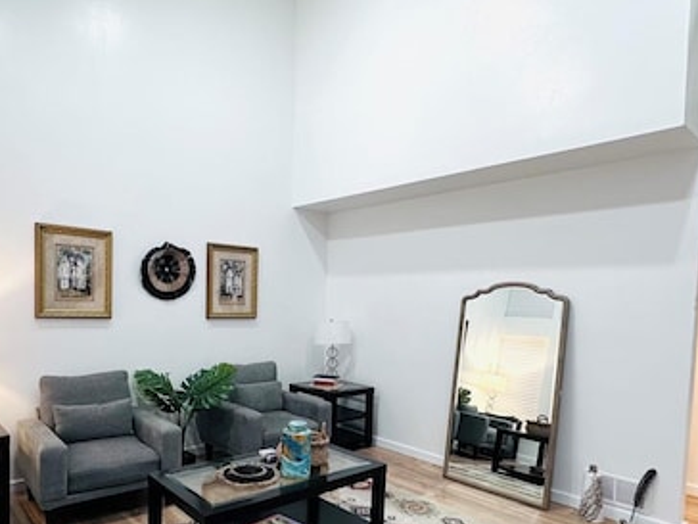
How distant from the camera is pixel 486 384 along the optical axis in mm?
4093

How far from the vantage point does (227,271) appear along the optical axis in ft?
15.3

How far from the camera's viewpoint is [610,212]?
3.68m

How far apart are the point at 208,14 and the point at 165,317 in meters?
2.57

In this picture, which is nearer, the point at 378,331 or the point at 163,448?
the point at 163,448

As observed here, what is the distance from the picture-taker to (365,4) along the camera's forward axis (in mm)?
4615

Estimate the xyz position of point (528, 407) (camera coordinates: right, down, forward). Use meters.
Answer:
(1.30, 1.09, 3.86)

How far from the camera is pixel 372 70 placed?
14.8ft

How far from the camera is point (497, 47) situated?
3.73 m

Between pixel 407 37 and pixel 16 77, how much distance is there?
2.83 metres

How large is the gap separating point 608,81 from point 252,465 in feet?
9.59

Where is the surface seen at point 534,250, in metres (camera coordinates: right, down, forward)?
(1.34, -0.05, 4.04)

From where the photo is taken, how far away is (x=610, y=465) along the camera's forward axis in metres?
3.47

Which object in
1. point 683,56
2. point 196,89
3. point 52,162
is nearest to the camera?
point 683,56

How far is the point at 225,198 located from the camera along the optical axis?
15.4 feet

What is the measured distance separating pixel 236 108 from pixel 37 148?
1.73m

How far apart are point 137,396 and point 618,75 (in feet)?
12.7

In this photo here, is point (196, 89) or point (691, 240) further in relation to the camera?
point (196, 89)

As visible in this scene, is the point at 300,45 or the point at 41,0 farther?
the point at 300,45

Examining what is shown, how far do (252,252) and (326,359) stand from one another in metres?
1.31

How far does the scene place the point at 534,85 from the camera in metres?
3.54

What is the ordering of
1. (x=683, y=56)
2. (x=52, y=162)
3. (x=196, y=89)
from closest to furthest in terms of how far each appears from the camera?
(x=683, y=56) → (x=52, y=162) → (x=196, y=89)

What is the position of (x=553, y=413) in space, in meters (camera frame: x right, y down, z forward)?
(1.42, 1.08, 3.70)
